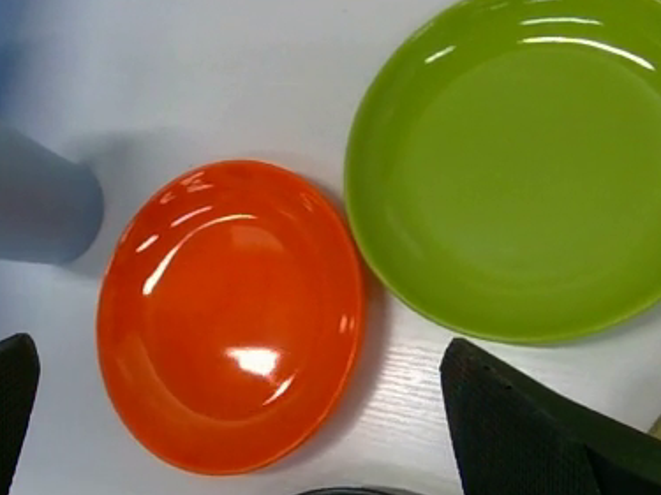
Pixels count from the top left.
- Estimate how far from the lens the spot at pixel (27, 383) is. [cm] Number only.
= 13.8
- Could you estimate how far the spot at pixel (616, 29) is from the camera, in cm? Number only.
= 28.5
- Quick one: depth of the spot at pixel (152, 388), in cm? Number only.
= 34.4
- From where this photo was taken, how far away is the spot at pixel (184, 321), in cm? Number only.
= 34.7
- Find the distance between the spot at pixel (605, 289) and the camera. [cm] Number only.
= 26.7
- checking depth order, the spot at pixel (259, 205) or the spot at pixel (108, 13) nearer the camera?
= spot at pixel (259, 205)
